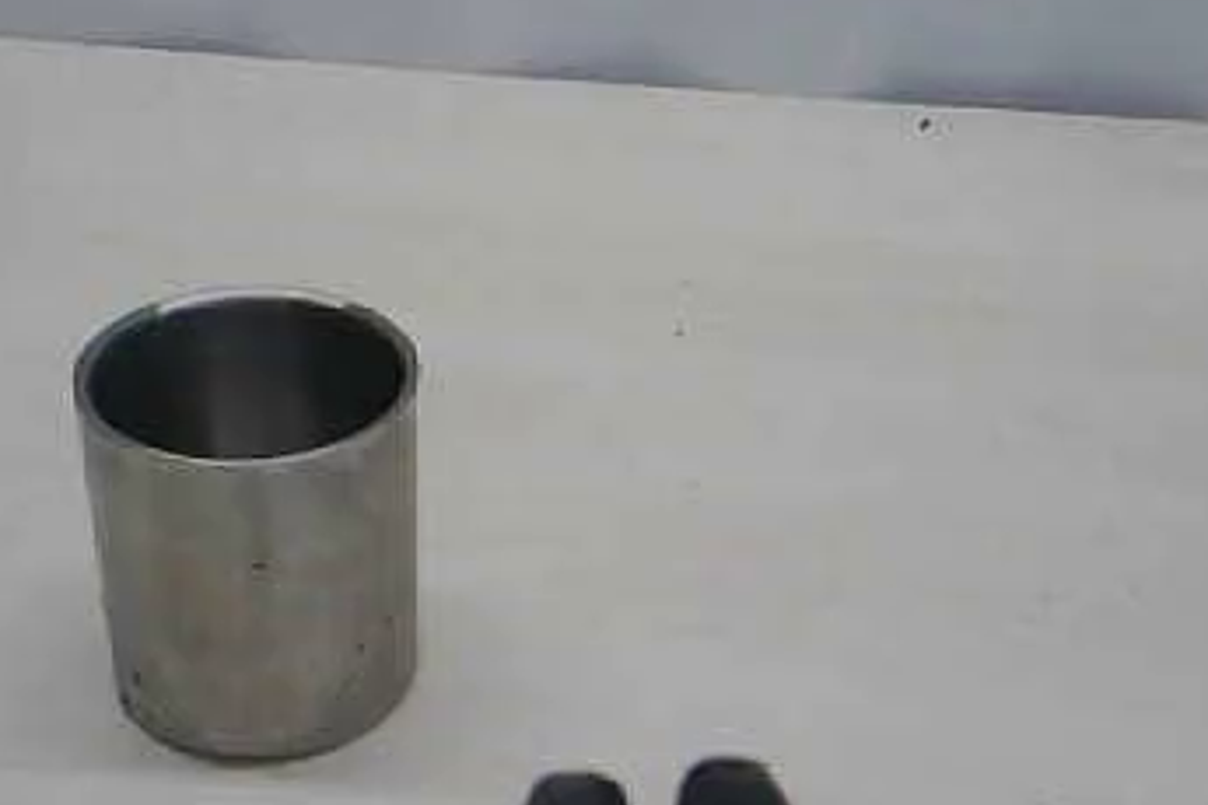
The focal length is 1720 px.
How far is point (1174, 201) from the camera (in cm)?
63.8
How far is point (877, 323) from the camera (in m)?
0.552
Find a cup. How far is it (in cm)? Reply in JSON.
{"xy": [243, 523], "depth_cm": 33.2}
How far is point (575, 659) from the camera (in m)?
0.411
